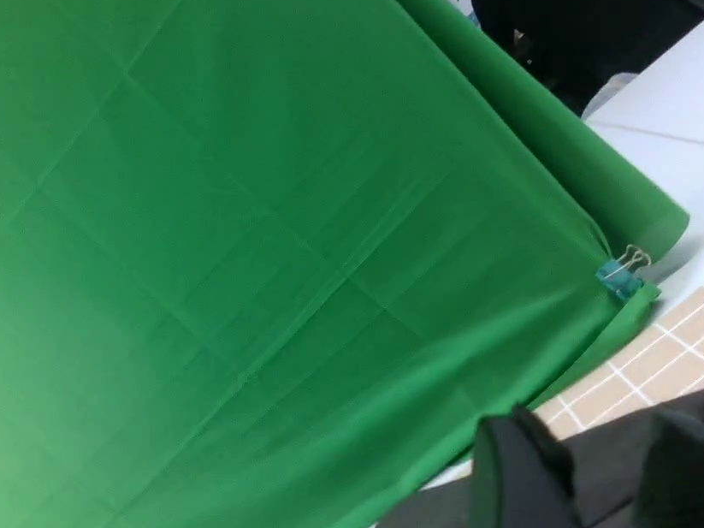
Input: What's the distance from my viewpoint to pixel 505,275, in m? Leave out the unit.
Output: 0.684
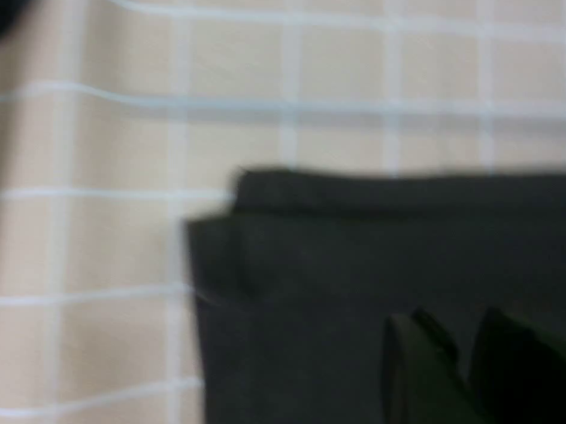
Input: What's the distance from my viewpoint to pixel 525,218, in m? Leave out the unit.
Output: 0.239
